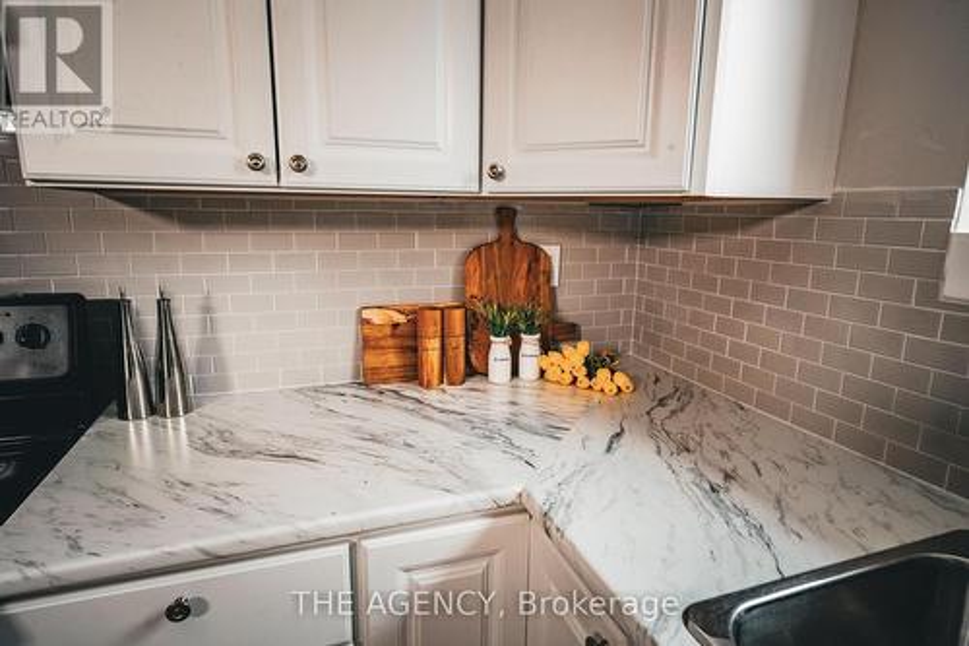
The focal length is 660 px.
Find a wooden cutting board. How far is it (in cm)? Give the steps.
Pixel: (504, 280)
Endpoints: (473, 367), (516, 210)
Span in pixels = sqrt((516 - 473)**2 + (367 - 210)**2) = 163 px
Actual span ~ 38.6 cm
Distance = focal length * actual span / span in pixels = 660 * 38.6 / 163 = 156.3 cm
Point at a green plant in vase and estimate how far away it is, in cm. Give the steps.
Pixel: (499, 340)
Endpoints: (497, 303), (502, 383)
Span in pixels = sqrt((502 - 497)**2 + (383 - 303)**2) = 80 px
Actual span ~ 18.0 cm
Distance = focal length * actual span / span in pixels = 660 * 18.0 / 80 = 148.5 cm
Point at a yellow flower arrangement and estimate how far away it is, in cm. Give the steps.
Pixel: (586, 369)
Endpoints: (539, 357), (634, 385)
Span in pixels = sqrt((634 - 539)**2 + (385 - 357)**2) = 99 px
Actual span ~ 22.4 cm
Distance = focal length * actual span / span in pixels = 660 * 22.4 / 99 = 149.3 cm
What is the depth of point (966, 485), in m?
1.046
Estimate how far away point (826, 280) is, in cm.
120.2
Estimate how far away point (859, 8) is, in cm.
112.5
